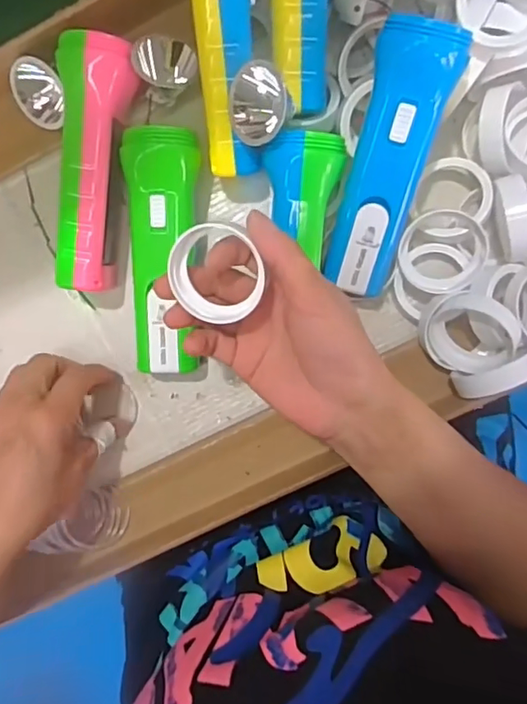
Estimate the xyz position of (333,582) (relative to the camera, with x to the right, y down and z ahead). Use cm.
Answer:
(4.3, 14.2, 34.4)

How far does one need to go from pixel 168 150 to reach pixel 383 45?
141 mm

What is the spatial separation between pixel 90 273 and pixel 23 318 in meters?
0.08

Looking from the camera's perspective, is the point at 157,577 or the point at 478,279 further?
the point at 157,577

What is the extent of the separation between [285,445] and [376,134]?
0.691ft

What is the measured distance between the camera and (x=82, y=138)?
347 mm

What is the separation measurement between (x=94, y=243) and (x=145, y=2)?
156 mm

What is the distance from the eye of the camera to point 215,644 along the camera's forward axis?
0.29m

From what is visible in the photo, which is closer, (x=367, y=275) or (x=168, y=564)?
(x=367, y=275)

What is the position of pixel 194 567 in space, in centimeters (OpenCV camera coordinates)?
(-5.5, 17.1, 44.4)

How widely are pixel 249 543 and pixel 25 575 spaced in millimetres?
210

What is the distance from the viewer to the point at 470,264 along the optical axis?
1.200 feet

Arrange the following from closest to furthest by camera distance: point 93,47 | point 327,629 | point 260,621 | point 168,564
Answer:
point 327,629
point 260,621
point 93,47
point 168,564

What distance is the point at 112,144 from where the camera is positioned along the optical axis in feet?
1.16

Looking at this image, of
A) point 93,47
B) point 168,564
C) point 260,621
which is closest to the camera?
point 260,621

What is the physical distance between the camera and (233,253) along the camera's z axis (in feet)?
1.03

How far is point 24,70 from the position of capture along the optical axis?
1.182 ft

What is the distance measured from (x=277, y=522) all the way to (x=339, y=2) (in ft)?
1.15

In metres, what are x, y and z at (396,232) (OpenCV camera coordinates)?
(0.083, -0.075, 0.348)

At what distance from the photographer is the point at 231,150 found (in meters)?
0.35

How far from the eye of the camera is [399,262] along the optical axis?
369mm

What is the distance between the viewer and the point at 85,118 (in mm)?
345

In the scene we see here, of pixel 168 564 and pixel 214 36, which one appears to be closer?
pixel 214 36
